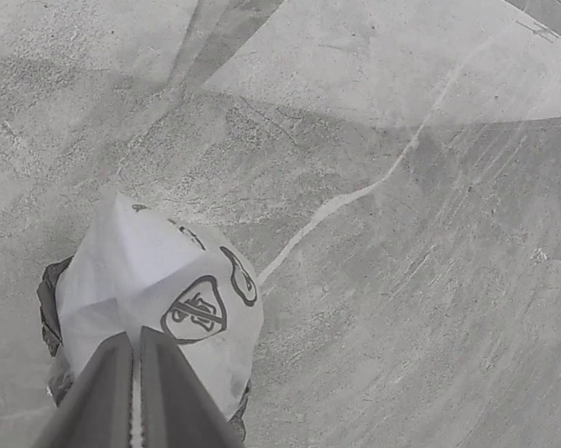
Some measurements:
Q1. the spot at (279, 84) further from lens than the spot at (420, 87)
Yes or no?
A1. no

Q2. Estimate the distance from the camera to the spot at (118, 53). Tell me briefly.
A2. Approximately 5.1 in.

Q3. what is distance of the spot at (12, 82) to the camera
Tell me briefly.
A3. 4.5 in.

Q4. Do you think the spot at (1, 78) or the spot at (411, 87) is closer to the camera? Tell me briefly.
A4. Pretty sure it's the spot at (1, 78).

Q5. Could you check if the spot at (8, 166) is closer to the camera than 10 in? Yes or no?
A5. yes

